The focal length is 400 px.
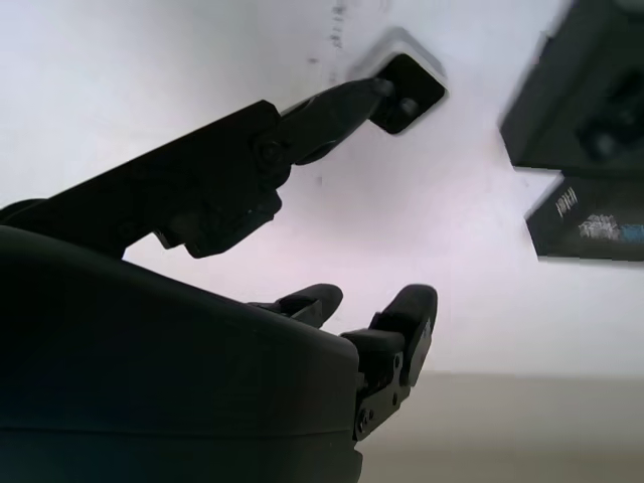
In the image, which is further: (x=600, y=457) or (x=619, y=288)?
(x=600, y=457)

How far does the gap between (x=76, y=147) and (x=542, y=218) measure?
1.138 ft

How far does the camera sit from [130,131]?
0.861ft

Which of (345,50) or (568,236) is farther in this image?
(568,236)

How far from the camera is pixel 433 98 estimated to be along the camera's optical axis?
0.213m

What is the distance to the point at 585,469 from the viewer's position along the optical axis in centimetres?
99.4

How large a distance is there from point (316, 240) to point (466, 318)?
26.7 cm

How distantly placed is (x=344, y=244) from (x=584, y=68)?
0.235 meters

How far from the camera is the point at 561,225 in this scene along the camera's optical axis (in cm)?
28.3

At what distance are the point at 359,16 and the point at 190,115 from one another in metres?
0.121

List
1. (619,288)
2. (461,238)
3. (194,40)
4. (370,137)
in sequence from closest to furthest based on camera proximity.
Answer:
(194,40)
(370,137)
(461,238)
(619,288)

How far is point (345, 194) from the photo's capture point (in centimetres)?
31.3

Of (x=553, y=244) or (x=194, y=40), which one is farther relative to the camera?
(x=553, y=244)

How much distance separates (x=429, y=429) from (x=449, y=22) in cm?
105.2

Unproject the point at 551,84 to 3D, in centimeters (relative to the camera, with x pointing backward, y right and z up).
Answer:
(-19.1, 10.8, 7.7)

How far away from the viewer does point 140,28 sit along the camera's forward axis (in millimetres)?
205

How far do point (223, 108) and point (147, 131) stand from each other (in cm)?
5.9

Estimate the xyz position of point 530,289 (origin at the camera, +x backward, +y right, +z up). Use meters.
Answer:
(-0.445, 0.227, -0.053)

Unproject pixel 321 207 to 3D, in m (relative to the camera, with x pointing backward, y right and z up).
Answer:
(-0.327, -0.007, 0.028)

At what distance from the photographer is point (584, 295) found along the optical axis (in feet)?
1.499

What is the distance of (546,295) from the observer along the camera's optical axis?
457 millimetres

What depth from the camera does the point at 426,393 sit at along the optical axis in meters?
1.025

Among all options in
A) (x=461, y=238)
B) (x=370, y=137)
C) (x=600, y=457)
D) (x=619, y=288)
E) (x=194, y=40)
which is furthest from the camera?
(x=600, y=457)
